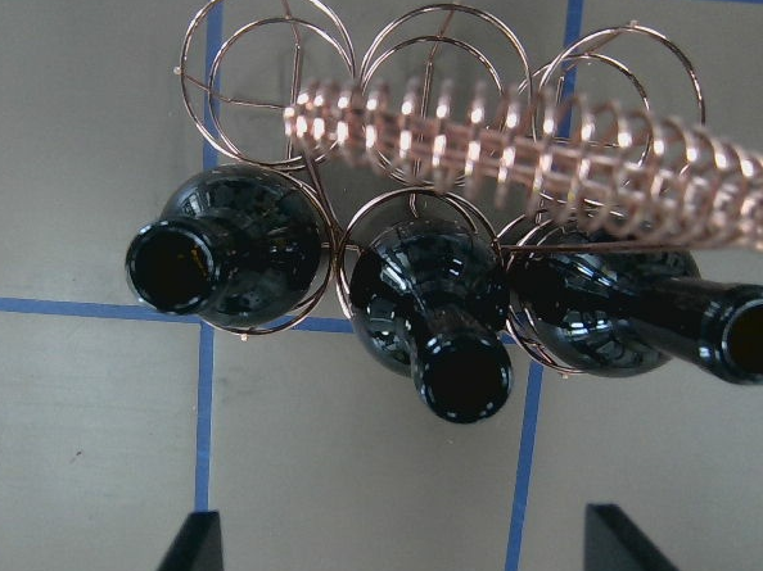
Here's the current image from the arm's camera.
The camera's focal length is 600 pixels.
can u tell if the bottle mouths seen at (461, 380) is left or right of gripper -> To bring the tool in line with the bottle mouths seen at (461, 380), nudge it right.
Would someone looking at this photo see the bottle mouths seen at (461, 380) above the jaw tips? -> Yes.
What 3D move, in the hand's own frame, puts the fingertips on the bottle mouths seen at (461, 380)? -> In the end effector's frame, the offset from the fingertips to the bottle mouths seen at (461, 380) is 0.019 m right, 0.034 m up and 0.014 m forward.
